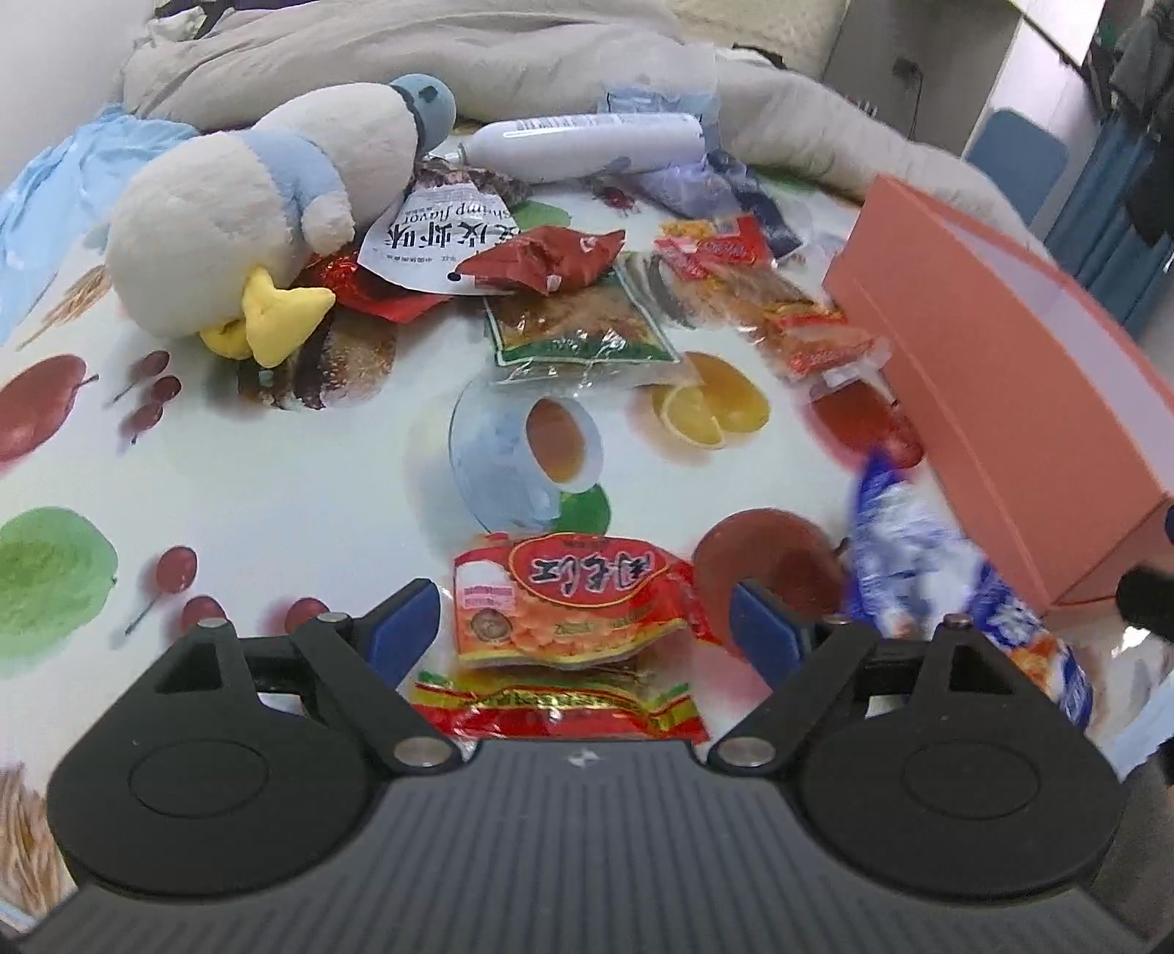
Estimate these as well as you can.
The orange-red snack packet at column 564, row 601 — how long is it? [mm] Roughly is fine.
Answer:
78
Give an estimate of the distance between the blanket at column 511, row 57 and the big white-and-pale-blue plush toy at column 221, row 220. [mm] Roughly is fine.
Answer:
464
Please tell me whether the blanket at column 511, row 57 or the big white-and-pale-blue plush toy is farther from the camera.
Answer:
blanket
